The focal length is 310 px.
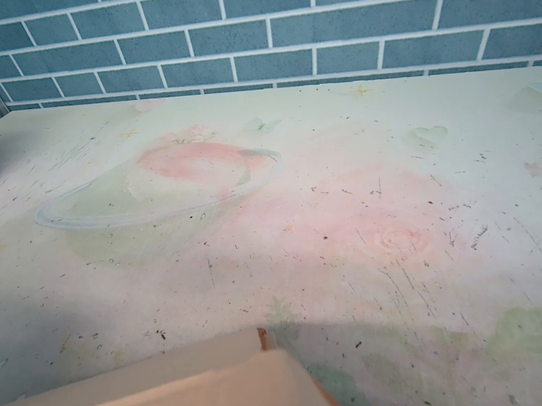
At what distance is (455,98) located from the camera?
1.360ft

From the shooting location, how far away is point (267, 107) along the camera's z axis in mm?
469

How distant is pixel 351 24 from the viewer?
0.47m

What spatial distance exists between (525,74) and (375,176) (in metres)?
0.28

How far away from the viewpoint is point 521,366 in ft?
0.57

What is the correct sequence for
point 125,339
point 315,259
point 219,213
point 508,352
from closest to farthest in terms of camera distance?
point 508,352 → point 125,339 → point 315,259 → point 219,213

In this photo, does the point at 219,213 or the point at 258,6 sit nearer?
the point at 219,213

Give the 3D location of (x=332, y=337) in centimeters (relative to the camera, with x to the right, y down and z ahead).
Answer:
(3.9, 8.1, 19.8)

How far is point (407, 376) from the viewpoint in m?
0.18

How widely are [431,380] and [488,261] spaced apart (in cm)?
10.1

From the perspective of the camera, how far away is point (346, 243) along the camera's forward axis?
0.845 feet

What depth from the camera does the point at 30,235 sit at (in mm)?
316

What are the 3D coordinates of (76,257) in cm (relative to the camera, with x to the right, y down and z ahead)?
(-18.3, 4.8, 28.3)

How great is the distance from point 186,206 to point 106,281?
0.10 metres

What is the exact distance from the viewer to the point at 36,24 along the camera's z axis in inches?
21.06

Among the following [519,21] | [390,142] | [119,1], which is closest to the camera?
[390,142]

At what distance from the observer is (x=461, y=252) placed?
0.782ft

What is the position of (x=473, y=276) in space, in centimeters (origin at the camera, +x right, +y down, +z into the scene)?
(13.9, 4.8, 22.2)

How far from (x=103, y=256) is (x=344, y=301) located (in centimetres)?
21.7

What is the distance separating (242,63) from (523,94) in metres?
0.37

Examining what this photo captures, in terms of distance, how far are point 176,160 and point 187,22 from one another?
23.4 centimetres

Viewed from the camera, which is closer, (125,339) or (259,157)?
(125,339)

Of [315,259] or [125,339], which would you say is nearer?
[125,339]
